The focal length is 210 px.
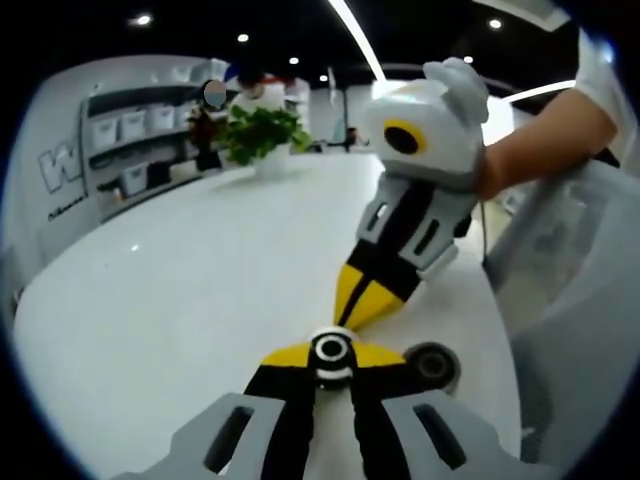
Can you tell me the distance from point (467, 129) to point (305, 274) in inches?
7.74

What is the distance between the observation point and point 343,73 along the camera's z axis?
3872mm

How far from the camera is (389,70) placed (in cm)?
354.9

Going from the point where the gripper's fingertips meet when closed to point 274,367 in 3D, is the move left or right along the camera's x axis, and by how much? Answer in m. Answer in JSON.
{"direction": "left", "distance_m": 0.030}

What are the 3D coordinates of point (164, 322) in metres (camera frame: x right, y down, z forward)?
(-0.159, 0.075, 0.153)

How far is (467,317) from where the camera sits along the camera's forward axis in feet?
0.50

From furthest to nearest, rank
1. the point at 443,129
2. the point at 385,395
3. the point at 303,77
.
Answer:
1. the point at 303,77
2. the point at 443,129
3. the point at 385,395

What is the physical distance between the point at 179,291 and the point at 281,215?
237mm

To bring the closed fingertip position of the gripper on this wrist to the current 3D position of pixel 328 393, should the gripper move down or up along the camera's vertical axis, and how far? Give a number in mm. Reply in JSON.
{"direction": "down", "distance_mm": 34}

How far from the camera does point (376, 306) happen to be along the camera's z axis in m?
0.13

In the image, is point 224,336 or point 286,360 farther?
point 224,336

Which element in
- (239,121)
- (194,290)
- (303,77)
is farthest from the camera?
(303,77)

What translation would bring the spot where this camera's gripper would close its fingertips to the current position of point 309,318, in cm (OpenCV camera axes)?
(-1.8, 0.2, 5.4)

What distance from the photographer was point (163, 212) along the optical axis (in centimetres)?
50.0

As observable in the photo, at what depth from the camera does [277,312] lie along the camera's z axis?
17.6cm

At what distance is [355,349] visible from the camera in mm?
102

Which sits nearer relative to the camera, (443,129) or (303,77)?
(443,129)

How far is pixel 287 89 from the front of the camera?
3.26 m

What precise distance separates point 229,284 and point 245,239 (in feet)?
0.36

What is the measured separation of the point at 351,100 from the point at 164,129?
4285 millimetres

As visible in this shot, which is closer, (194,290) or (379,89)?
(194,290)

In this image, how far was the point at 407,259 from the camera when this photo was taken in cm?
12.8

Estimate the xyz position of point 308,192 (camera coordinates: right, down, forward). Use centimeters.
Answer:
(-4.8, -13.7, 53.4)

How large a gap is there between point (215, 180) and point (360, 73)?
4959mm

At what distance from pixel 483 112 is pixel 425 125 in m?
0.04

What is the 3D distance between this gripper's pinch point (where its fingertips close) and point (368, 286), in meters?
0.04

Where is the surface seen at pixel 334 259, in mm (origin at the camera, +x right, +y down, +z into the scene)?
(9, 16, 250)
